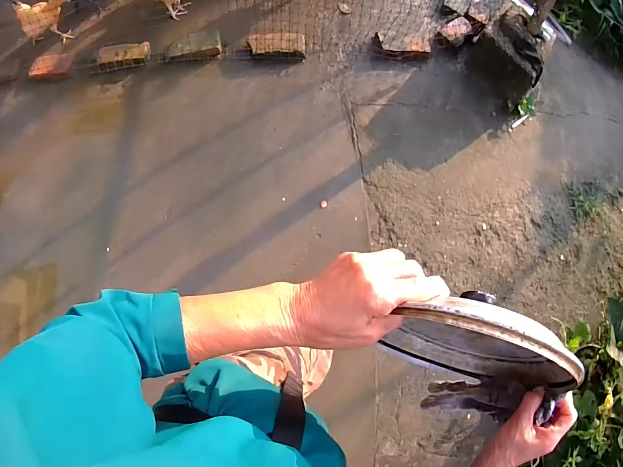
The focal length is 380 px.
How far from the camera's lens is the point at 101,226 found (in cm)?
124.3

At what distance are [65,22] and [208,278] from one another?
1.564m

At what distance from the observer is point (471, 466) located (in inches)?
13.69

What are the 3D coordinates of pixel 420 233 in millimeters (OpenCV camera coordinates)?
(389, -5, 1319)

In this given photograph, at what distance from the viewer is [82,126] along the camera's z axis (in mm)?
1327

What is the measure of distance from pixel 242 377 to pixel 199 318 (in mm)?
188

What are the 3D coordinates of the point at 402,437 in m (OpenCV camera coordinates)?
(0.349, 0.671, 1.150)

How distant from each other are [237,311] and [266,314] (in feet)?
0.077

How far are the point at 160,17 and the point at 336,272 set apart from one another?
1.684 metres

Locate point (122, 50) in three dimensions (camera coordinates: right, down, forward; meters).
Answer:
(-0.761, -0.824, 1.374)

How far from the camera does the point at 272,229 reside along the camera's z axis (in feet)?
4.229

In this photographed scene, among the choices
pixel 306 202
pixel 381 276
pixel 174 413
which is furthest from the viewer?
pixel 306 202

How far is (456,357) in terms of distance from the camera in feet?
1.486

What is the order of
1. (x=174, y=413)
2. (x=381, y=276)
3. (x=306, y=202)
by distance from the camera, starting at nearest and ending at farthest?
(x=381, y=276) → (x=174, y=413) → (x=306, y=202)

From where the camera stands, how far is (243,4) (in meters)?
1.518

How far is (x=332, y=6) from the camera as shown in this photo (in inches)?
61.91

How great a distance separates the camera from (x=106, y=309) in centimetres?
27.4

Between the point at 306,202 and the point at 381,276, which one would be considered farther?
the point at 306,202

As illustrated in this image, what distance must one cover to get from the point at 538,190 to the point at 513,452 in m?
1.421

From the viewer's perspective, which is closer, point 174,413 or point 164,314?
point 164,314

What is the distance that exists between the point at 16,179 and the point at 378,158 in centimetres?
148.9

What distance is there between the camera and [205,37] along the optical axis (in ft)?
4.638
